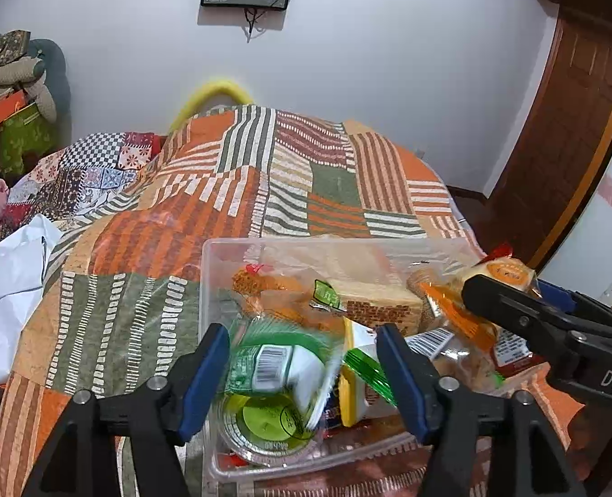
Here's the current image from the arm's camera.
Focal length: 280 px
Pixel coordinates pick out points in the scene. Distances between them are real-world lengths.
The distance of the point at 349,118 from the point at 372,140 is about 0.933 meters.
The distance of the point at 526,230 from the point at 203,135 is about 2.149 meters.
The distance of the point at 221,402 from the point at 113,76 is about 1.583 meters.
The depth of the point at 526,230 is 1.602 meters.
The camera is separated from the point at 349,118 by 1.475 meters.
Of the pair the point at 425,269 and the point at 203,135, the one farther out is the point at 203,135.
